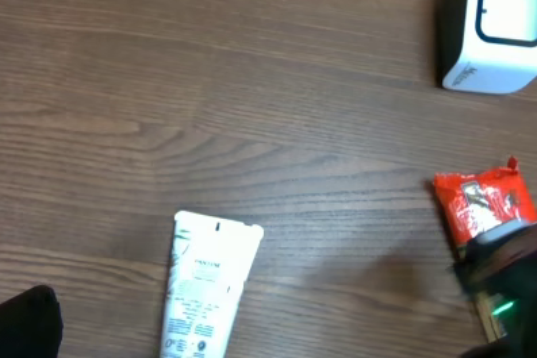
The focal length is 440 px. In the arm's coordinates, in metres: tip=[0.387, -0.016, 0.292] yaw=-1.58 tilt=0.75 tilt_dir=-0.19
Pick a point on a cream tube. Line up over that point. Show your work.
Cream tube: at (215, 245)
Where the gripper would land: (228, 288)
Error right in the picture ≈ -0.011 m
Error up in the picture ≈ 0.035 m
Picture right, in the arm's axes = (cos(yaw), sin(yaw)) = (cos(-1.58), sin(-1.58)) = (-0.009, -1.000)
Picture up, in the arm's axes = (-sin(yaw), cos(yaw)) = (1.000, -0.009)
Move = error right * picture right + error up * picture up = -0.011 * (-0.009, -1.000) + 0.035 * (1.000, -0.009) = (0.035, 0.011) m
New position = tip + move = (0.387, -0.016) + (0.035, 0.011) = (0.422, -0.005) m
Length of the move = sqrt(0.035^2 + 0.011^2) = 0.037 m
Lined up before the move (within 0.02 m)? 0.037 >= 0.02, so no
